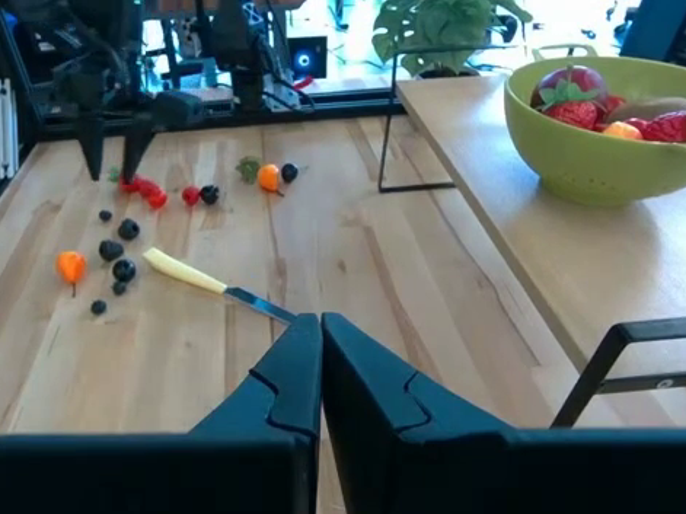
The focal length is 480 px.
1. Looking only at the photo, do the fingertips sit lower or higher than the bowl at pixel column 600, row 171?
Lower.
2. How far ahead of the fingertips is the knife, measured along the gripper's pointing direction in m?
0.379 metres.
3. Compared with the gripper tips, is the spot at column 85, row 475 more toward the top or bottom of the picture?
Bottom.
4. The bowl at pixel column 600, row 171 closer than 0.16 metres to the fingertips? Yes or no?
No.
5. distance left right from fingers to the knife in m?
Left: 0.132 metres.
